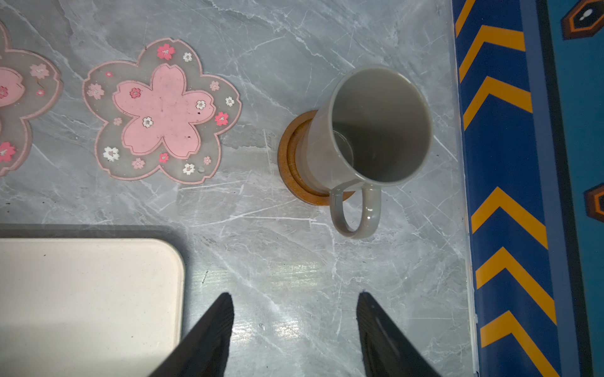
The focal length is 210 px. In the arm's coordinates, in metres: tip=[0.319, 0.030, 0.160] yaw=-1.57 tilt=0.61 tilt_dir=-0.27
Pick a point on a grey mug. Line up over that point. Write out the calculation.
Grey mug: at (376, 130)
Spot straight below the gripper: (268, 245)
Gap right in the image: about 0.099 m
Gap up in the image: about 0.110 m
Image right, in the arm's axes = (cos(yaw), sin(yaw)) = (cos(-1.57), sin(-1.57)) = (0.001, -1.000)
Image up, in the arm's axes = (-sin(yaw), cos(yaw)) = (1.000, 0.001)
Move = gap right * image right + gap up * image up = 0.099 * (0.001, -1.000) + 0.110 * (1.000, 0.001) = (0.110, -0.099) m
Goal = tip + move = (0.319, 0.030) + (0.110, -0.099) = (0.429, -0.069) m
Length of the move = sqrt(0.110^2 + (-0.099)^2) = 0.148 m
Lined up before moving (within 0.02 m)? 0.148 >= 0.02, so no
